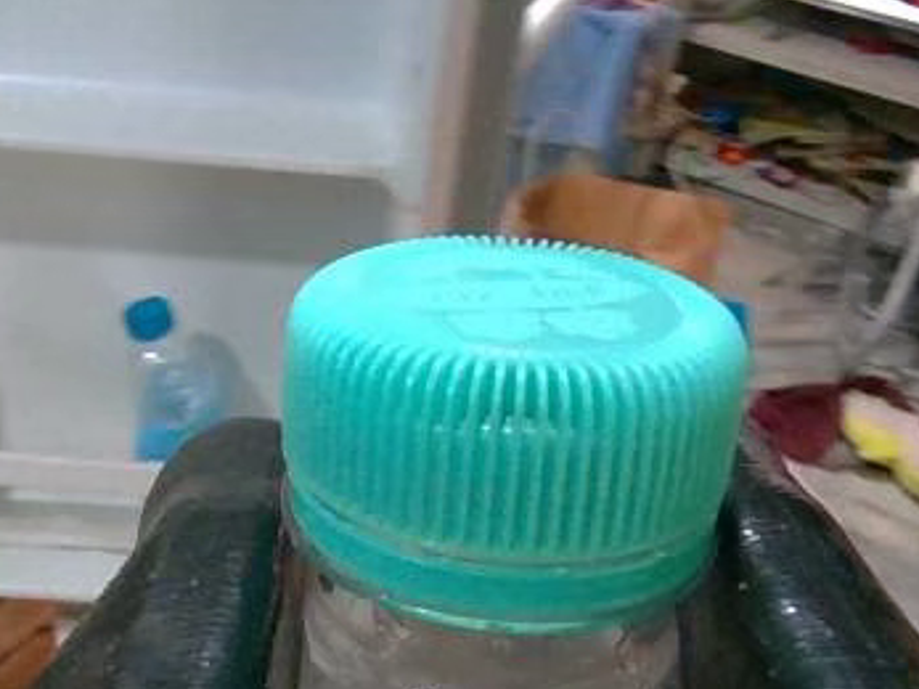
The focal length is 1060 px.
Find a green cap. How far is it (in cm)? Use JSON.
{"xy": [512, 409], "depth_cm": 6.2}
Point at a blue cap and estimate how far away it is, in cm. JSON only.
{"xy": [152, 314], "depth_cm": 64.5}
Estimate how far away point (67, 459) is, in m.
0.69
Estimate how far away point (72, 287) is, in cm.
69.4
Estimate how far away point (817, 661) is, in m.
0.06
